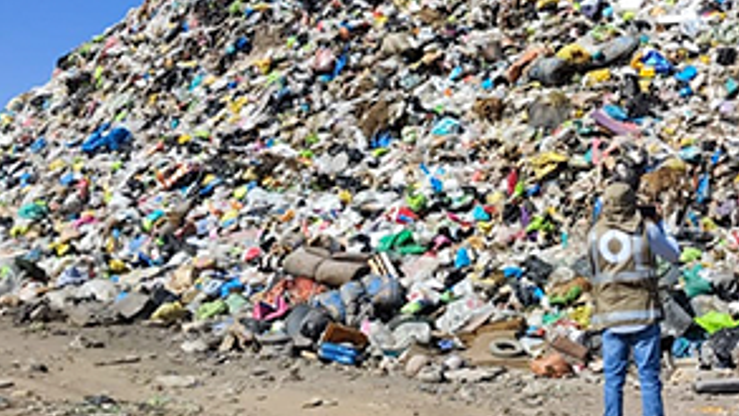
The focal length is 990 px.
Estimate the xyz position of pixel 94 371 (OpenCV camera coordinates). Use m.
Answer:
(-1.97, 1.19, 7.82)

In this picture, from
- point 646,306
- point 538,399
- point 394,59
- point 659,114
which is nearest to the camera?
point 646,306

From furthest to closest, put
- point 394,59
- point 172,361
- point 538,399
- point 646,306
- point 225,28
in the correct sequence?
point 225,28
point 394,59
point 172,361
point 538,399
point 646,306

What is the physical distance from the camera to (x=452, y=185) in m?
10.3

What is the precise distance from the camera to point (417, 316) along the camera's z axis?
27.9ft

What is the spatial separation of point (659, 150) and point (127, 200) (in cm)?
655

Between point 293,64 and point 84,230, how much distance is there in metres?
3.84

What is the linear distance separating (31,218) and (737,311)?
9.05 metres

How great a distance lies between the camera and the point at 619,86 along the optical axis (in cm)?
1072

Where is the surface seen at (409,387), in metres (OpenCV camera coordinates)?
(0.30, 1.24, 7.03)

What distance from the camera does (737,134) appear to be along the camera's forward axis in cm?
967

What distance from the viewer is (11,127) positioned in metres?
17.8

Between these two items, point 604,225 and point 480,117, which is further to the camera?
point 480,117

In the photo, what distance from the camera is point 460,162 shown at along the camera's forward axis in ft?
35.6

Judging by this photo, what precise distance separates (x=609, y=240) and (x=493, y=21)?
9250 millimetres

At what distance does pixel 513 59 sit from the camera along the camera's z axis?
12093 mm

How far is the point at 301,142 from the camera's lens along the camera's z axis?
12620mm

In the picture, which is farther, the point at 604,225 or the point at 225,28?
the point at 225,28

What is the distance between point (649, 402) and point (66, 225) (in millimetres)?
9373

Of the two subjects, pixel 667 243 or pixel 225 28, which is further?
pixel 225 28

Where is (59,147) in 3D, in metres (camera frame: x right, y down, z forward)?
(-4.51, -0.93, 15.75)

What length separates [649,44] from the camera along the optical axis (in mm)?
11499

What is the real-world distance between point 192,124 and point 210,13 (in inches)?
129
